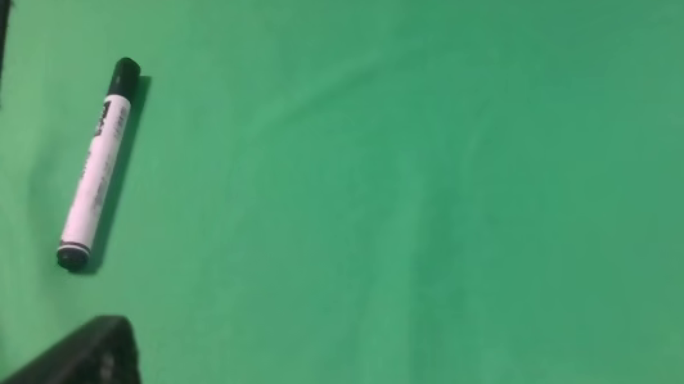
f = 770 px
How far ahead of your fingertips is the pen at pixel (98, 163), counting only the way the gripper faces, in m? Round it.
0.30 m or so.
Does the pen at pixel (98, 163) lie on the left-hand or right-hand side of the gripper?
The answer is left.
